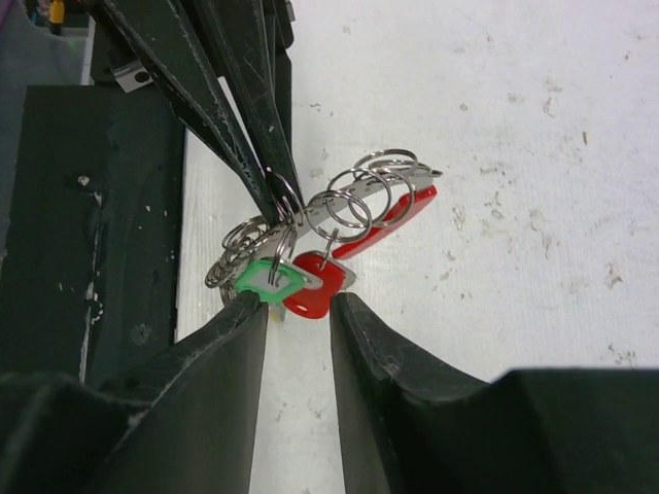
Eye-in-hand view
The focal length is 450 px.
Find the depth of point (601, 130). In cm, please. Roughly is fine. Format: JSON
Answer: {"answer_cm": 41}
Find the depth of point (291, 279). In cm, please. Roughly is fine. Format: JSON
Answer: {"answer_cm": 17}
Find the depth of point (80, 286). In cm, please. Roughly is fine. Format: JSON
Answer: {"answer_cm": 33}
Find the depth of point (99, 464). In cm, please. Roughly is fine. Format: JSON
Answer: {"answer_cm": 4}
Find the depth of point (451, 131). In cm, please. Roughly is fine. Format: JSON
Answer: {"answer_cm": 39}
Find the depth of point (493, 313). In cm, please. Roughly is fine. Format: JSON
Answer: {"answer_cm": 36}
